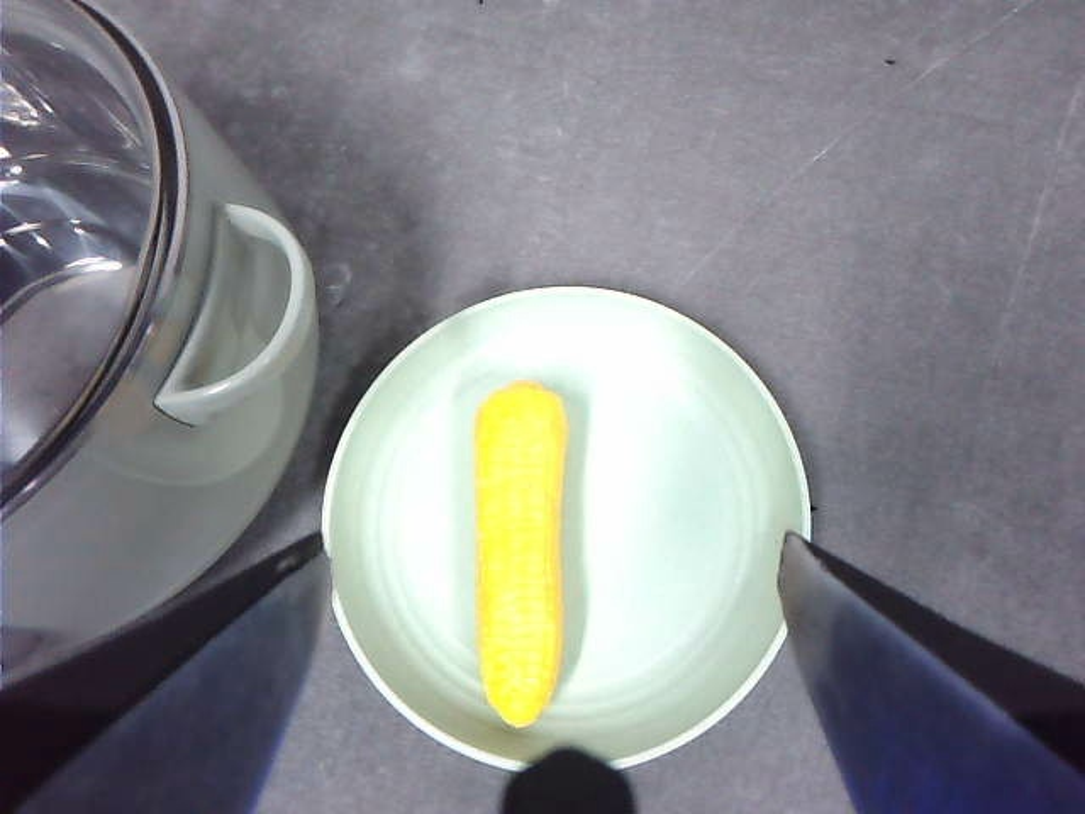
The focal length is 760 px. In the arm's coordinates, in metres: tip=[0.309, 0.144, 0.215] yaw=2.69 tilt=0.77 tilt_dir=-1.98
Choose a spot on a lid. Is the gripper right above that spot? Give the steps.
Lid: at (77, 136)
Where the gripper would land: (570, 653)
Gap right in the image ≈ -0.211 m
Gap up in the image ≈ 0.204 m
Image right, in the arm's axes = (cos(yaw), sin(yaw)) = (cos(2.69), sin(2.69)) = (-0.900, 0.436)
Image up, in the arm's axes = (-sin(yaw), cos(yaw)) = (-0.436, -0.900)
Move = gap right × image right + gap up × image up = -0.211 × (-0.900, 0.436) + 0.204 × (-0.436, -0.900) = (0.101, -0.276) m
New position = tip + move = (0.309, 0.144) + (0.101, -0.276) = (0.410, -0.132) m
Distance to move = √(0.101² + (-0.276)²) = 0.294 m
Lined up (within 0.02 m)? 0.294 ≥ 0.02, so no
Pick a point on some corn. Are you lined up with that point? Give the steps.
Corn: at (521, 431)
Where the gripper would land: (570, 653)
Gap right in the image ≈ -0.020 m
Gap up in the image ≈ 0.083 m
Image right, in the arm's axes = (cos(yaw), sin(yaw)) = (cos(2.69), sin(2.69)) = (-0.900, 0.436)
Image up, in the arm's axes = (-sin(yaw), cos(yaw)) = (-0.436, -0.900)
Move = gap right × image right + gap up × image up = -0.020 × (-0.900, 0.436) + 0.083 × (-0.436, -0.900) = (-0.018, -0.083) m
New position = tip + move = (0.309, 0.144) + (-0.018, -0.083) = (0.291, 0.061) m
Distance to move = √((-0.018)² + (-0.083)²) = 0.085 m
Lined up (within 0.02 m)? 0.085 ≥ 0.02, so no
